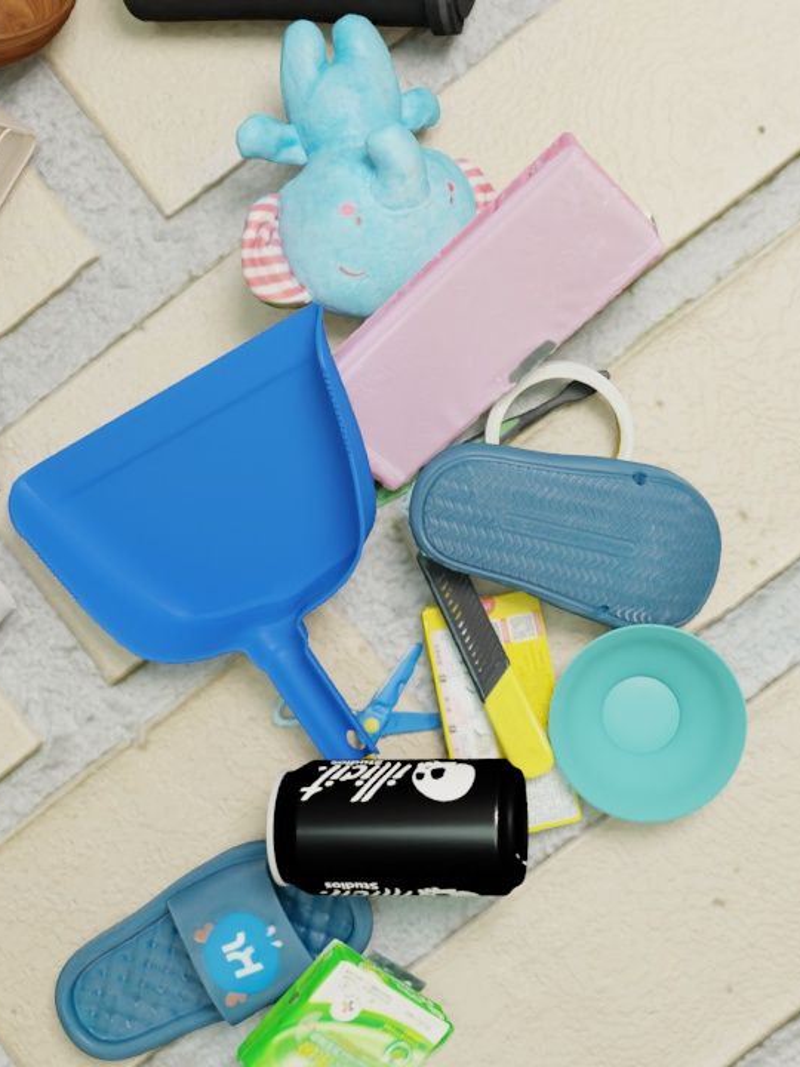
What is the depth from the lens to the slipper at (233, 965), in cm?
85.7
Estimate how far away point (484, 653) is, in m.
0.831
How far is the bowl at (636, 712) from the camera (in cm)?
85.6
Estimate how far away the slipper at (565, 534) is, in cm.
83.7
